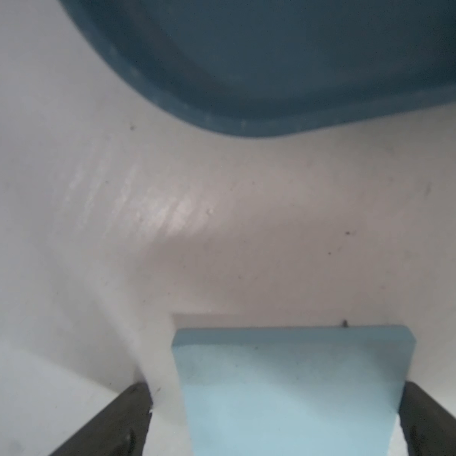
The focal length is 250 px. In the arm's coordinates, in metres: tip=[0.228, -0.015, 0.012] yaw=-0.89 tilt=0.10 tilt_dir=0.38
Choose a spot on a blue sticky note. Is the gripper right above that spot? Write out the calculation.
Blue sticky note: pixel (292, 354)
Spot straight below the gripper: (262, 390)
Offset right in the image ≈ 0.009 m
Offset up in the image ≈ 0.018 m
Image right, in the arm's axes = (cos(yaw), sin(yaw)) = (cos(-0.89), sin(-0.89)) = (0.629, -0.777)
Image up, in the arm's axes = (-sin(yaw), cos(yaw)) = (0.777, 0.629)
Move = offset right × image right + offset up × image up = 0.009 × (0.629, -0.777) + 0.018 × (0.777, 0.629) = (0.020, 0.004) m
Goal = tip + move = (0.228, -0.015) + (0.020, 0.004) = (0.248, -0.011) m
Distance to move = √(0.020² + 0.004²) = 0.02040 m
Lined up (within 0.02 m)? 0.02040 ≥ 0.02, so no
